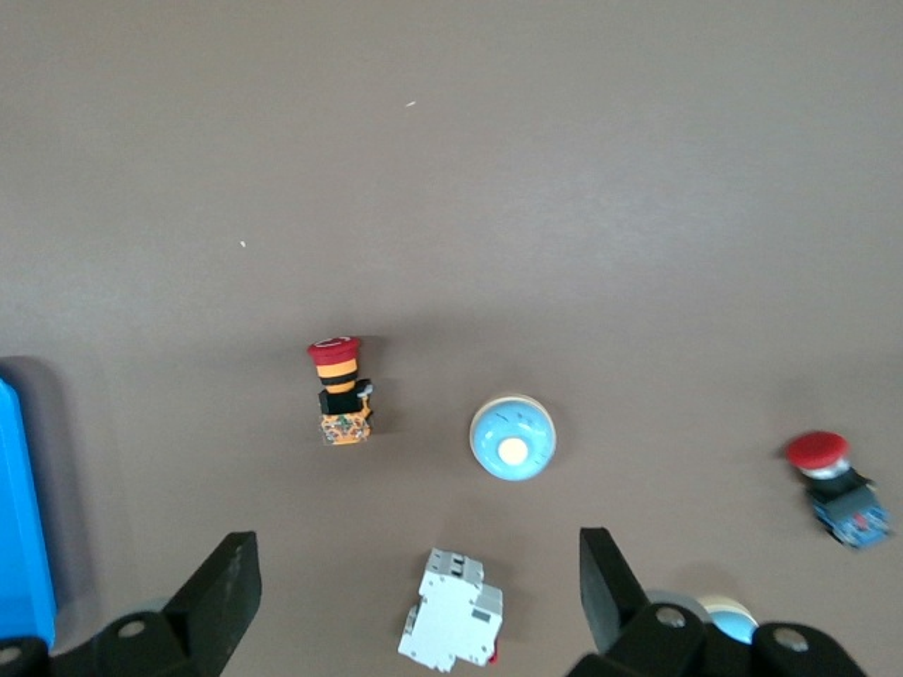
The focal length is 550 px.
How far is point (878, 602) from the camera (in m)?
0.412
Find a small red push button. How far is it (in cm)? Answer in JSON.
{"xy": [833, 480], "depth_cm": 37.6}
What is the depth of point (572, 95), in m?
0.386
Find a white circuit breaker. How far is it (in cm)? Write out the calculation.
Location: (452, 614)
Opposite edges: (418, 602), (500, 629)
Apparent size = sqrt((500 - 418)^2 + (629 - 602)^2) = 86 px
Actual size: about 6.5 cm
Distance = focal length * actual size / apparent size = 550 * 6.5 / 86 = 41.6 cm
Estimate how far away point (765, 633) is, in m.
0.097
